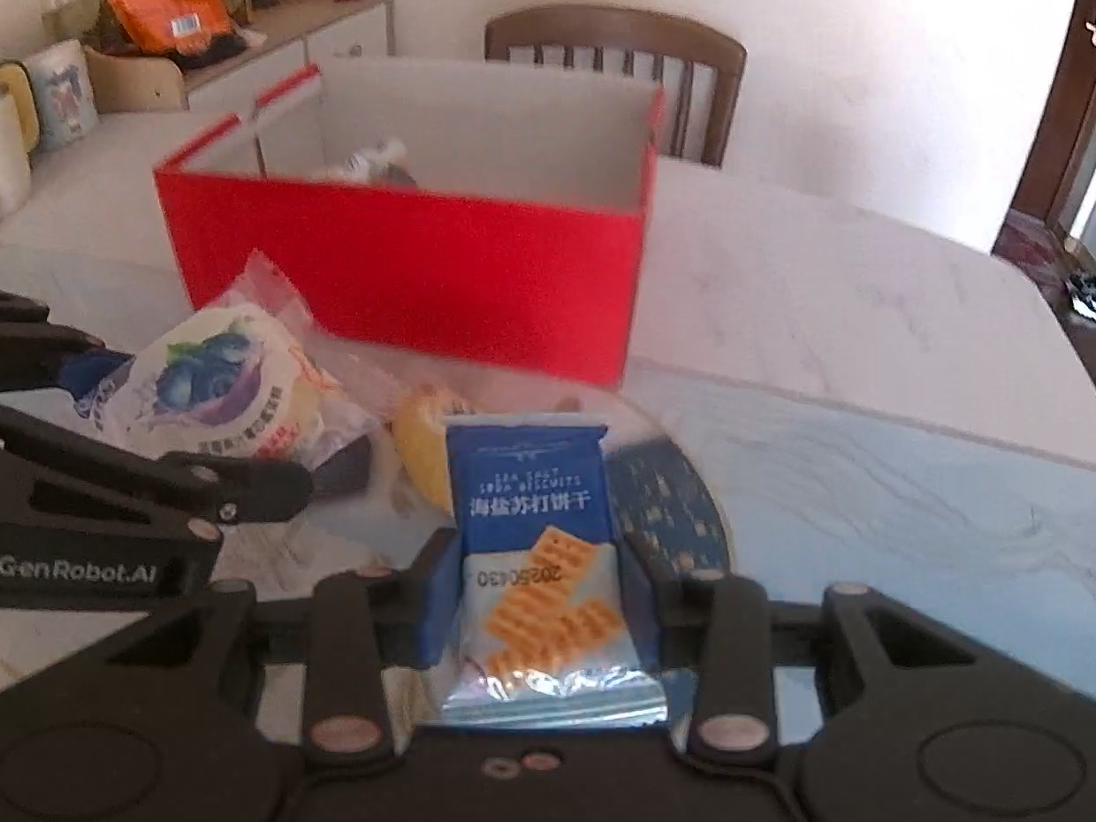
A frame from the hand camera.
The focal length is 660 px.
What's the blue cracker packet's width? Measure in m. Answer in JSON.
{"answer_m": 0.037}

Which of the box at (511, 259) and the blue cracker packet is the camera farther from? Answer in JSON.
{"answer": "box"}

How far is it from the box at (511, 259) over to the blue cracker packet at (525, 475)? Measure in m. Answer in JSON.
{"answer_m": 0.173}

